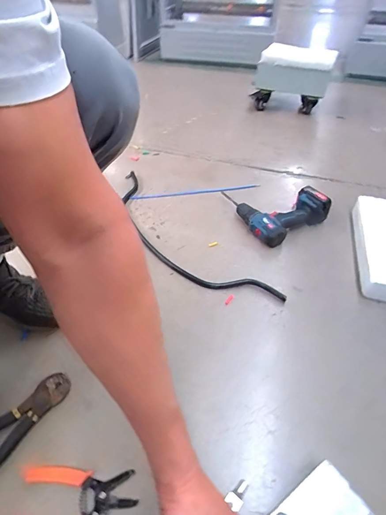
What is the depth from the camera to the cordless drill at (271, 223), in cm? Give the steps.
Opposite edges: (236, 212), (331, 204)
Real size across the view ≈ 26.0 cm
Size in the image = √((331 - 236)² + (212 - 204)²) = 95 px
Focal length ≈ 320 px
Depth = focal length × real size / size in the image = 320 × 26.0 / 95 = 87.6 cm
